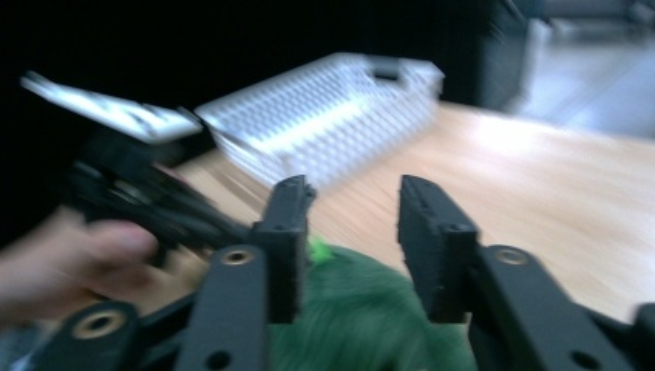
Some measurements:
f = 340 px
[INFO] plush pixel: column 363, row 317
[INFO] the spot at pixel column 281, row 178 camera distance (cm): 41
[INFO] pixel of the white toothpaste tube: White toothpaste tube not visible
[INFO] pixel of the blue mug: Blue mug not found
